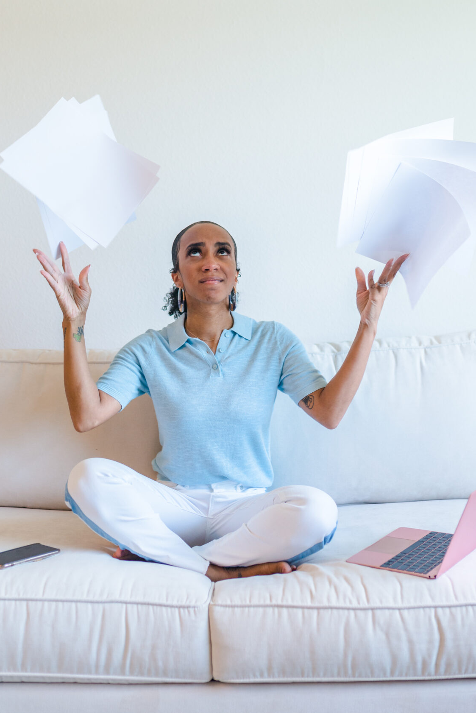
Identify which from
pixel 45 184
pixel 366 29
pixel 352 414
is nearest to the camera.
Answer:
pixel 45 184

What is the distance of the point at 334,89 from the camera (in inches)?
86.6

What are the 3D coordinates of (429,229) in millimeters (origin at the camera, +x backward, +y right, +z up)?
(-1528, 426, 284)

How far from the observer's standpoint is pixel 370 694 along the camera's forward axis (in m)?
1.19

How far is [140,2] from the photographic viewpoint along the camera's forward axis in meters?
2.17

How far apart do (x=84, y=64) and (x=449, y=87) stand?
1181 mm

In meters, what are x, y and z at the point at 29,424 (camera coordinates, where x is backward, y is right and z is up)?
(-1.87, -0.58, -0.19)

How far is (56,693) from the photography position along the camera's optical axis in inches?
47.3

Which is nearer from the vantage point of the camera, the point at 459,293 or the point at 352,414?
the point at 352,414

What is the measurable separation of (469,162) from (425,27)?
98 cm

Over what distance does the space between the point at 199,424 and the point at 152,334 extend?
290 millimetres

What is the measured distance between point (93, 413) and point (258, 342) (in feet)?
1.54

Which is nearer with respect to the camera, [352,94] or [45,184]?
[45,184]

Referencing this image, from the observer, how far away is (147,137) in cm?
219

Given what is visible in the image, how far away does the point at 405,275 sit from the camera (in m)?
1.60

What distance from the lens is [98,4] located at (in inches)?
85.3

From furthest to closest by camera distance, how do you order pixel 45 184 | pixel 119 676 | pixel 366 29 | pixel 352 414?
pixel 366 29 > pixel 352 414 > pixel 45 184 > pixel 119 676

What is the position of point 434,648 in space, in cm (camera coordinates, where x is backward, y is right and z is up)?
(-118, 34, -50)

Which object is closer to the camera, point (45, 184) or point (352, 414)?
point (45, 184)

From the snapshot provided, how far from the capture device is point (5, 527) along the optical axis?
5.33 feet

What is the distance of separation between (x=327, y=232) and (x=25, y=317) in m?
1.03

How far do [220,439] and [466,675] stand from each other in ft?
2.41

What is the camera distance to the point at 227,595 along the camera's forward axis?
125 cm
